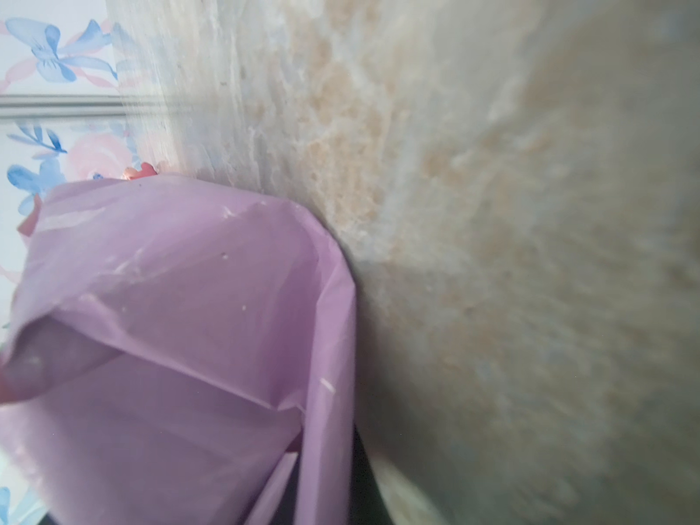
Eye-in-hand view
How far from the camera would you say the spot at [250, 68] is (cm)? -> 10.2 centimeters.
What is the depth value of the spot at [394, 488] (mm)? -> 97 millimeters.
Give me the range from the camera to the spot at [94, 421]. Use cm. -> 5.8 centimeters.
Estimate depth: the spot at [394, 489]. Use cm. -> 9.7 centimeters.
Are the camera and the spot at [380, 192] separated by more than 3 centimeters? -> Yes.
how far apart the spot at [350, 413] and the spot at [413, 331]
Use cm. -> 2.5 centimeters.
